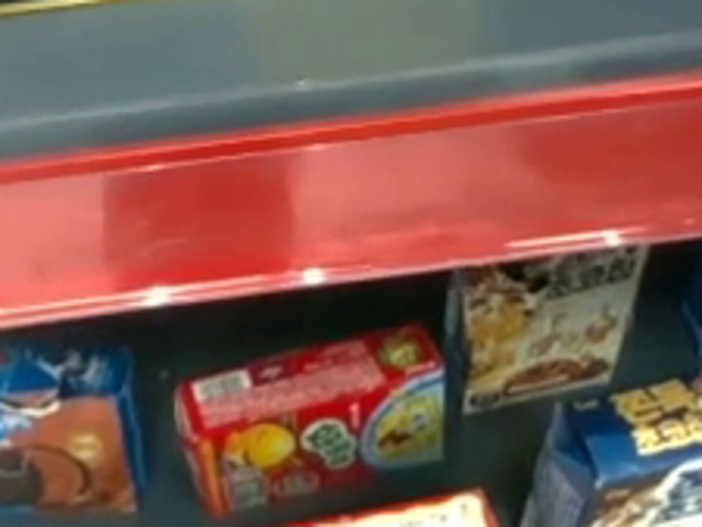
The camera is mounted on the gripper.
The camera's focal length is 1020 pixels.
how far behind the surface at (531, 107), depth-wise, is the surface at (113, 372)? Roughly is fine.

29 cm

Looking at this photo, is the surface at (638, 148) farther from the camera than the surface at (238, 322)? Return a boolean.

false

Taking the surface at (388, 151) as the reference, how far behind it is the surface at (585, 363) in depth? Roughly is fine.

38 cm

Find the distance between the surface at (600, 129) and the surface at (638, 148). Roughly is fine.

1 cm

